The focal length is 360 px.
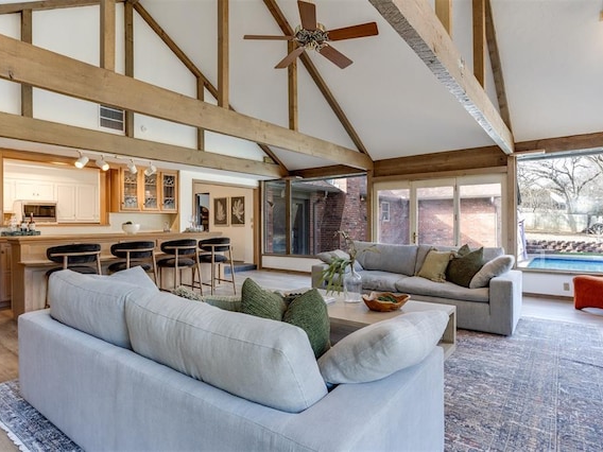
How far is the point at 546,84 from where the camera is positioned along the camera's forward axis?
15.5 feet

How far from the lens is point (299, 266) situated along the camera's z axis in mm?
8242

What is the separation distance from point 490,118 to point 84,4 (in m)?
5.50

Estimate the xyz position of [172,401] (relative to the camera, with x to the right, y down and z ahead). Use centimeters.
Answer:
(-46, 62, 129)

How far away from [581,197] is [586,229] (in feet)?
1.56

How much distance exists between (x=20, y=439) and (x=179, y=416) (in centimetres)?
133

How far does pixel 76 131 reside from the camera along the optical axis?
15.8ft

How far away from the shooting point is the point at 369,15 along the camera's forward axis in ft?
15.4

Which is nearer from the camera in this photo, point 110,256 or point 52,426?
point 52,426

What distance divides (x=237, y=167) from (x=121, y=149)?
2.39 meters

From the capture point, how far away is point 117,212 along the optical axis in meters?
6.75

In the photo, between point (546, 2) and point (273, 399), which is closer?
point (273, 399)

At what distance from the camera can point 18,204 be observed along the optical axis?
5.69 metres

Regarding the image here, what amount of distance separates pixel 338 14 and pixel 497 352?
14.5 ft

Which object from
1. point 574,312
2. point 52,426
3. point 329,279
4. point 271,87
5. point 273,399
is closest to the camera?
point 273,399

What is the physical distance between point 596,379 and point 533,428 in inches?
41.2

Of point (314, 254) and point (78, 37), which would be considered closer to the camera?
point (78, 37)

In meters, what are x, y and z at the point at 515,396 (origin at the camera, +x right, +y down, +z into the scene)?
(1.43, 1.14, 2.47)

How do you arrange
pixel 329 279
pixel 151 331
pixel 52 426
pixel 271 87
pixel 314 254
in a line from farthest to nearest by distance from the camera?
pixel 314 254 → pixel 271 87 → pixel 329 279 → pixel 52 426 → pixel 151 331

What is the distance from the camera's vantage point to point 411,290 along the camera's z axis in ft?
14.0

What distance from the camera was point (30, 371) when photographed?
2.15m

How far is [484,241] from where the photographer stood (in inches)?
239

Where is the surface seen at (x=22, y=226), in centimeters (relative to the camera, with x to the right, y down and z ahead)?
(-397, 1, 512)
